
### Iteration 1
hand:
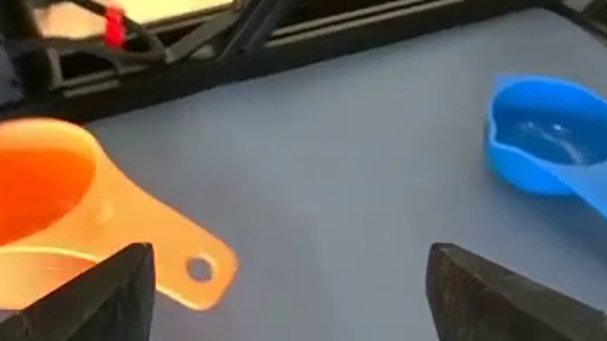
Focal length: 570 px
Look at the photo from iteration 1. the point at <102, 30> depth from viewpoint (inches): 14.1
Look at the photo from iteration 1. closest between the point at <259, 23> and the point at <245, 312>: point at <245, 312>

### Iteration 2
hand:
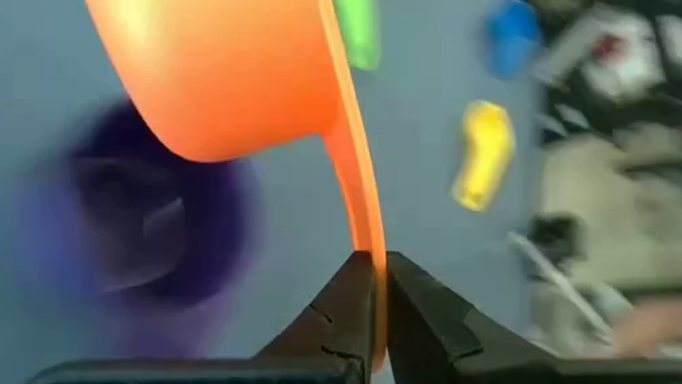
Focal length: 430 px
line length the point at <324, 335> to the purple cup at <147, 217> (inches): 7.2
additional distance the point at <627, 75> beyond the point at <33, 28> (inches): 24.0

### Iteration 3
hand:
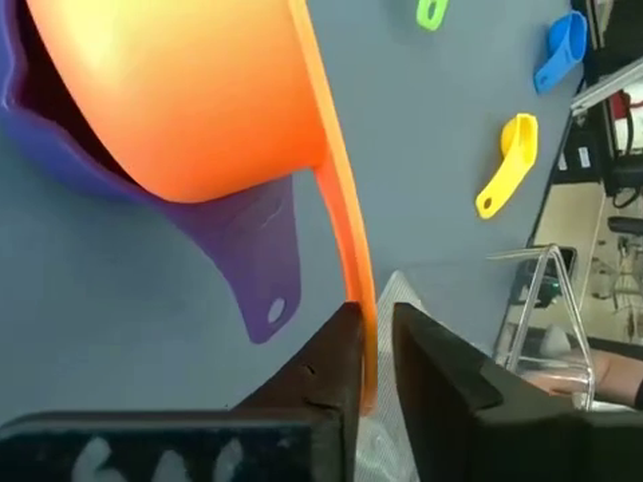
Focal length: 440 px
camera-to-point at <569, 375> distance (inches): 11.3

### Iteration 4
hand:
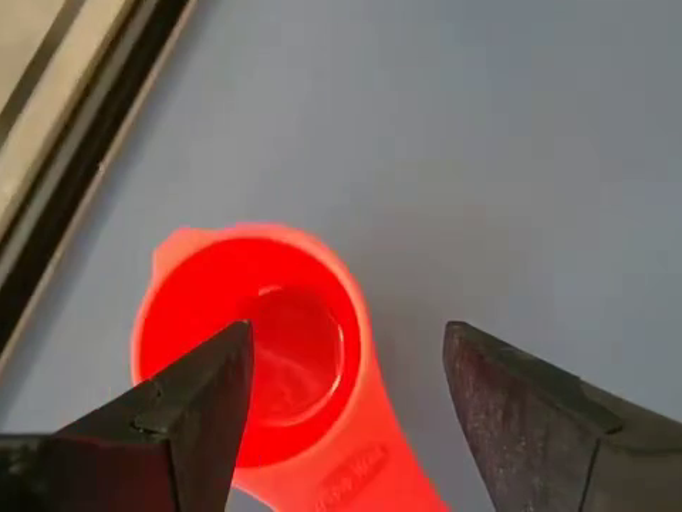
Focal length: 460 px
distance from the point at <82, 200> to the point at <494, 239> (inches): 7.4
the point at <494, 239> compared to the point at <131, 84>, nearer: point at <494, 239>
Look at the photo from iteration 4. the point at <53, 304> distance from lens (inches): 7.9

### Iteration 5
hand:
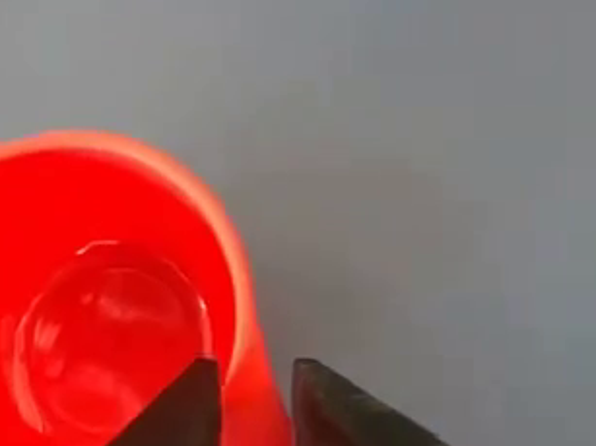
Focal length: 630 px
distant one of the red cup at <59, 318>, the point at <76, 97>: point at <76, 97>
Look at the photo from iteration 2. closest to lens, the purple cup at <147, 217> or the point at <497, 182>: purple cup at <147, 217>
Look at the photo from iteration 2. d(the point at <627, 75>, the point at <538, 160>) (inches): 15.9
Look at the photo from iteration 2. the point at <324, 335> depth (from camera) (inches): 2.5
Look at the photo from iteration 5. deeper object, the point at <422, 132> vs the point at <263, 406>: point at <422, 132>
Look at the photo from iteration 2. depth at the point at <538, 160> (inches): 22.9
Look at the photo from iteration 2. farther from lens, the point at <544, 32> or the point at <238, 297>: point at <544, 32>
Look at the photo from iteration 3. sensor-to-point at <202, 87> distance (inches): 3.3
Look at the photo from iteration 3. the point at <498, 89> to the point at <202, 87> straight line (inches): 16.4
